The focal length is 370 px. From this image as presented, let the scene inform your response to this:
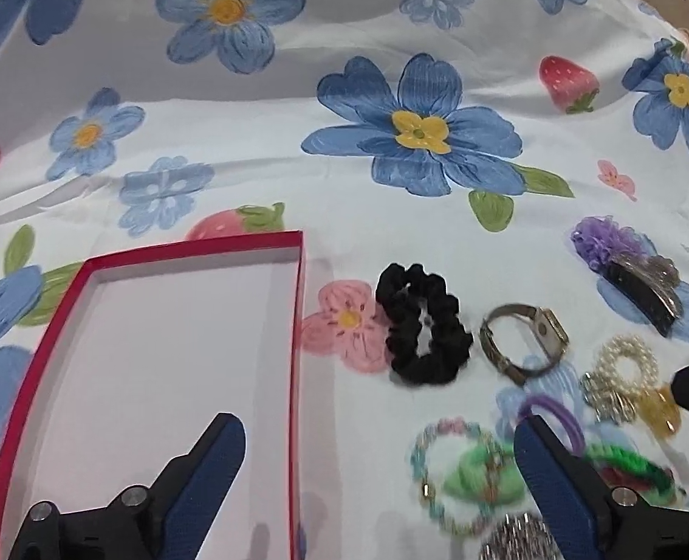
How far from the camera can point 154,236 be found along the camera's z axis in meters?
0.336

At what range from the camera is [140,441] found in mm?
192

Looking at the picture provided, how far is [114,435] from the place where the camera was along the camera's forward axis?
0.194m

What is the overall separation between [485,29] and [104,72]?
518 millimetres

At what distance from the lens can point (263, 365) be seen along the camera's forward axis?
0.762 ft

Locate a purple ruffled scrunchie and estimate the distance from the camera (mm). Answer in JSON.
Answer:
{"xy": [606, 239], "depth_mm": 304}

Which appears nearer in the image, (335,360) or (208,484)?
(208,484)

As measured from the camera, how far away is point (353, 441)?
19.4cm

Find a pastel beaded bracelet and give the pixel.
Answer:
(451, 482)

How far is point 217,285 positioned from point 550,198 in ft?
1.188

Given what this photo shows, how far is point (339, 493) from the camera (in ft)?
0.562

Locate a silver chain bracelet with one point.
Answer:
[517, 544]

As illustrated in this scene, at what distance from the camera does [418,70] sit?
17.64 inches

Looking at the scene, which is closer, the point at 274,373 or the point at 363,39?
the point at 274,373

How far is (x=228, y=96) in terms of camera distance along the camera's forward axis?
41.4 cm

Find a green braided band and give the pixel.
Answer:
(633, 467)

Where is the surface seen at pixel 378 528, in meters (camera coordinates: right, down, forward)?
(0.015, 0.123, 0.157)

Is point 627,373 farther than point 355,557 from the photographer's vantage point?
Yes

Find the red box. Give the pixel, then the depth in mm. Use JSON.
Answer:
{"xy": [166, 403], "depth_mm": 213}

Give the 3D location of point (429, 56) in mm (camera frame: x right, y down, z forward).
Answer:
(107, -310, 442)

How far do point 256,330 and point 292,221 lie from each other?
0.113 meters

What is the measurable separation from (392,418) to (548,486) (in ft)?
0.441

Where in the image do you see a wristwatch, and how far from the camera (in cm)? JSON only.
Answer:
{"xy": [524, 340], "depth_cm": 24.2}
